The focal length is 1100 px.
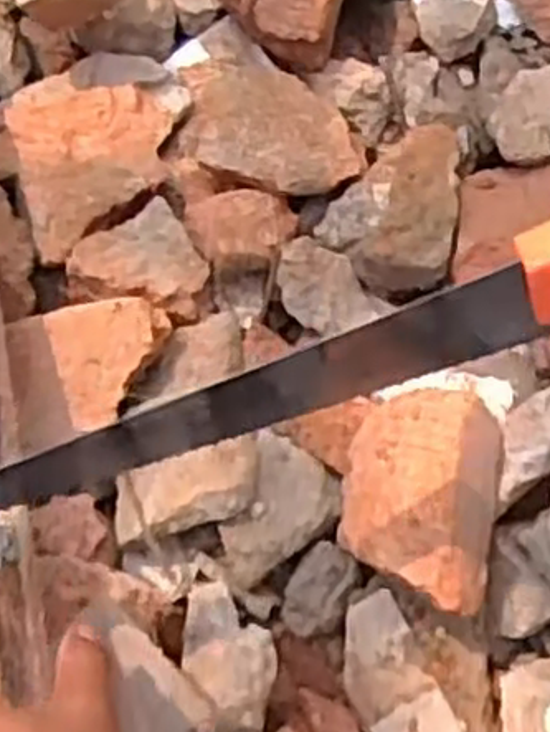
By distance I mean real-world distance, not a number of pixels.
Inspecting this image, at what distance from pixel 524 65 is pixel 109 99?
0.842 ft

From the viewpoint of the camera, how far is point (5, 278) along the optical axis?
0.602 meters

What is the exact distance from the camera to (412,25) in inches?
27.53

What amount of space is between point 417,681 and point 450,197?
248mm

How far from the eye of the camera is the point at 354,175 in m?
0.630

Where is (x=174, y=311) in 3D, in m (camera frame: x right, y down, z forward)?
(-0.055, -0.031, 0.610)

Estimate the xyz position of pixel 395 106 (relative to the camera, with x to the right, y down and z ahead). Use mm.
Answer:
(74, -158, 655)

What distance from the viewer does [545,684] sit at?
57.1 cm

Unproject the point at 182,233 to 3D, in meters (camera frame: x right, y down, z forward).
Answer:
(-0.052, -0.075, 0.618)

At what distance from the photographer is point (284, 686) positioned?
59.5cm

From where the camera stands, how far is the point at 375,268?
0.617 metres

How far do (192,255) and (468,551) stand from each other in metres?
0.217

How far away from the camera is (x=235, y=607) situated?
0.585 meters

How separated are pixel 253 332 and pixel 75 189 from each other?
13.0 centimetres

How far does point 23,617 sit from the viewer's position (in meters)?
0.455

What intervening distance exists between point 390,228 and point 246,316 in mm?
98

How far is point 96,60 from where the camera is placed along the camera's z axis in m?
0.654
